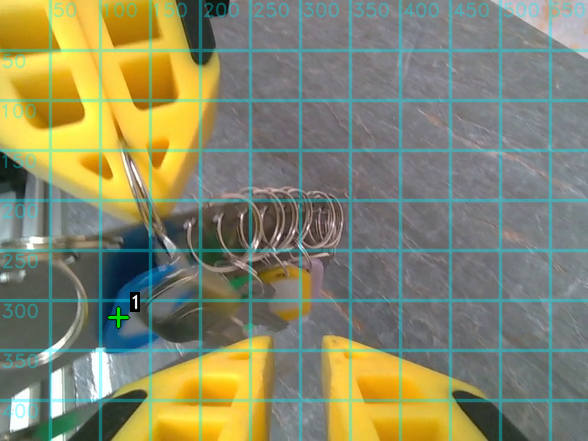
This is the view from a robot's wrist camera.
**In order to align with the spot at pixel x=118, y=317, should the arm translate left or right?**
Left

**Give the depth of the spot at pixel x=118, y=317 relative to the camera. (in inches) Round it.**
Around 4 inches

